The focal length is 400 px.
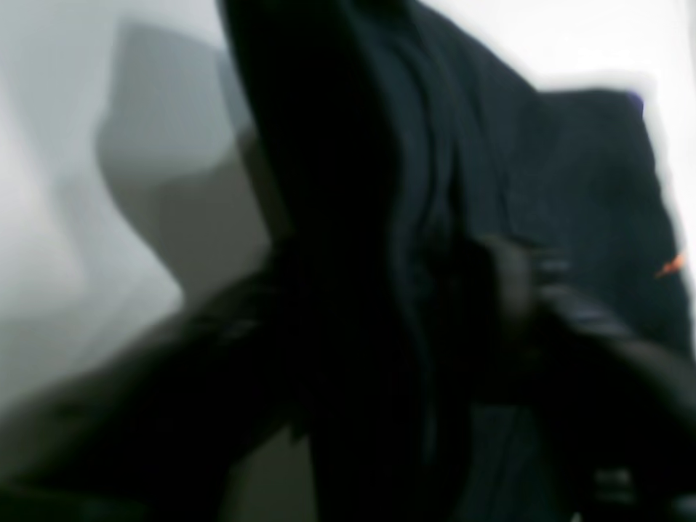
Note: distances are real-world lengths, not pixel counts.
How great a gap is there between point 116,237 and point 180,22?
0.058 meters

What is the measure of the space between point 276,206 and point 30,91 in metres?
0.055

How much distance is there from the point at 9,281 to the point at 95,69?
0.050 m

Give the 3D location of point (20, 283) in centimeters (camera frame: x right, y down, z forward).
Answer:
(-6.6, 0.5, 8.9)

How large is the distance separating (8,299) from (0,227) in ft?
0.047

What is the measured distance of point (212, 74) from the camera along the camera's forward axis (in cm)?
11.1

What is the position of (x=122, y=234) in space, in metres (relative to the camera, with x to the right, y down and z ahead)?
(-0.051, -0.006, 0.098)

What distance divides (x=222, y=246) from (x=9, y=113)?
4.9cm

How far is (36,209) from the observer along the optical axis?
3.60 inches

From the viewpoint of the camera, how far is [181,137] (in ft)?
0.348

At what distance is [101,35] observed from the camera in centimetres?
10.0

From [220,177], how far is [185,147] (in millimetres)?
11

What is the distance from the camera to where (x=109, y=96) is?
0.100m

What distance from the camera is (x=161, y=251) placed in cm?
10.1

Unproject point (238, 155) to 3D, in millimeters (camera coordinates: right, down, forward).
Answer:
(-29, -29, 112)

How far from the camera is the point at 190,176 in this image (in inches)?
4.18

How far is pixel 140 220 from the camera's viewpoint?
10.0 centimetres

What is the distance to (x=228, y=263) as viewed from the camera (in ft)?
0.354
